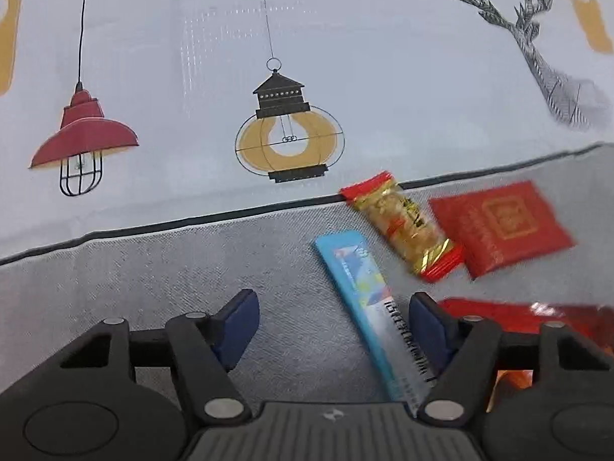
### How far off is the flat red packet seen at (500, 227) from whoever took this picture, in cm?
20.0 centimetres

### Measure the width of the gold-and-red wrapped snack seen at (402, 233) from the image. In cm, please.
2.5 centimetres

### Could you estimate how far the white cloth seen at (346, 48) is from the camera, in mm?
245 millimetres

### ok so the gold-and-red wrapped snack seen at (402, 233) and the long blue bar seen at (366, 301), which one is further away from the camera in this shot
the gold-and-red wrapped snack

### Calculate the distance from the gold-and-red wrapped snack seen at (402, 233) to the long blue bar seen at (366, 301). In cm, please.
4.4 centimetres

